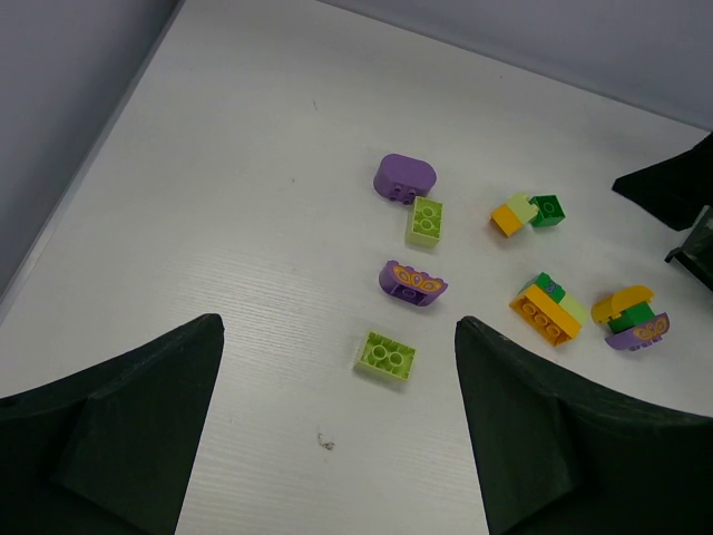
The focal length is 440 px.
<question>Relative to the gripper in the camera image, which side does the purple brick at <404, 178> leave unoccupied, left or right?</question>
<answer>left</answer>
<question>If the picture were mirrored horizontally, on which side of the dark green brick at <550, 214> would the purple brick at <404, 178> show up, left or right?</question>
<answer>right</answer>
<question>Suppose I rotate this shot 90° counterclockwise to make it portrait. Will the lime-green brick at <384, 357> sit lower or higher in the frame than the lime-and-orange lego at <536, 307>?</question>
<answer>lower</answer>
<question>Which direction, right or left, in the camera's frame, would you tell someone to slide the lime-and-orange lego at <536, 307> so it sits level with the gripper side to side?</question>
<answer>left</answer>
